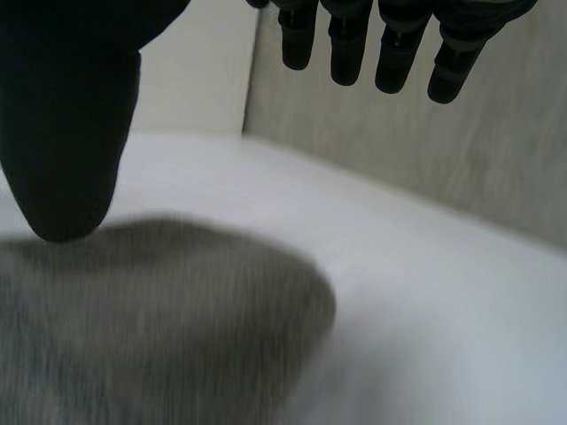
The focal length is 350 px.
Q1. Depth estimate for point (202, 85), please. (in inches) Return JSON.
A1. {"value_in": 32.9}

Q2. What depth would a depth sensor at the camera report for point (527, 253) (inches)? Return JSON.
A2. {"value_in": 20.2}

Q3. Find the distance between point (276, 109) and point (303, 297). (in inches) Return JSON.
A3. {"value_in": 27.1}

